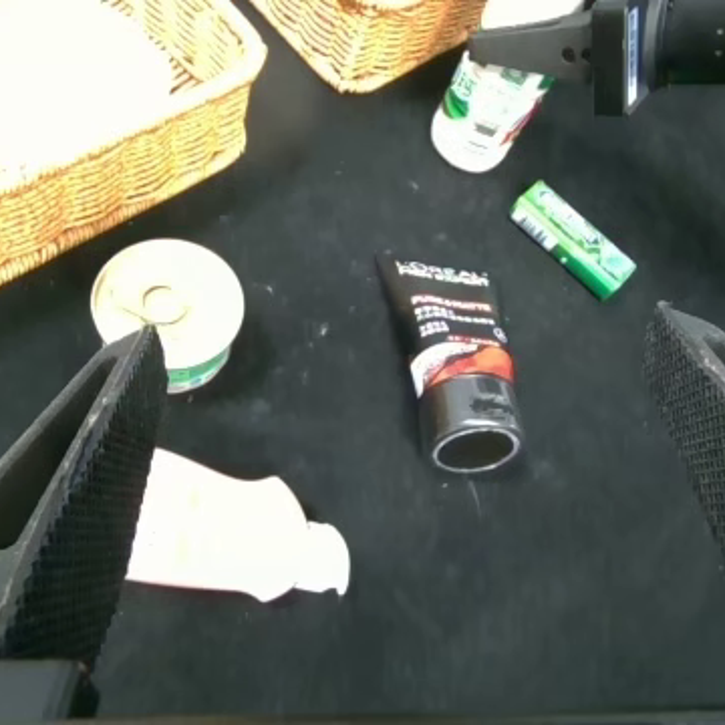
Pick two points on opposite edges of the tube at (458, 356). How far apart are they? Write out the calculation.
True size ≈ 4.9 cm
Endpoints: (411, 369), (506, 344)
Size in the image = sqrt((506 - 411)^2 + (369 - 344)^2) = 98 px
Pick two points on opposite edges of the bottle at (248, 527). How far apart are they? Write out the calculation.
True size ≈ 4.6 cm
Endpoints: (234, 591), (260, 479)
Size in the image = sqrt((260 - 234)^2 + (591 - 479)^2) = 115 px
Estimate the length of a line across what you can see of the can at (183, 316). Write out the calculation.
True size ≈ 6.7 cm
Endpoints: (111, 260), (229, 352)
Size in the image = sqrt((229 - 111)^2 + (352 - 260)^2) = 150 px
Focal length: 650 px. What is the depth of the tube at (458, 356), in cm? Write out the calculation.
Distance = focal length * true size / size in the image = 650 * 4.9 / 98 = 32.5 cm
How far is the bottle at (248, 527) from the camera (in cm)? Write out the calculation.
Distance = focal length * true size / size in the image = 650 * 4.6 / 115 = 26.0 cm
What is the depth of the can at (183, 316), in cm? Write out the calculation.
Distance = focal length * true size / size in the image = 650 * 6.7 / 150 = 29.0 cm
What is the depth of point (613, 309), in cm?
40.2
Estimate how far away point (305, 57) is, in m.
0.422
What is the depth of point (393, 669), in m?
0.278
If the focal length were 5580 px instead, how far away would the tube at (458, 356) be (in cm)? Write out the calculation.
Distance = focal length * true size / size in the image = 5580 * 4.9 / 98 = 279.0 cm
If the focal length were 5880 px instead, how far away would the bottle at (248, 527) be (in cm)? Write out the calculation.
Distance = focal length * true size / size in the image = 5880 * 4.6 / 115 = 235.2 cm
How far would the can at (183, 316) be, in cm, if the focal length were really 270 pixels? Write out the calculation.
Distance = focal length * true size / size in the image = 270 * 6.7 / 150 = 12.1 cm
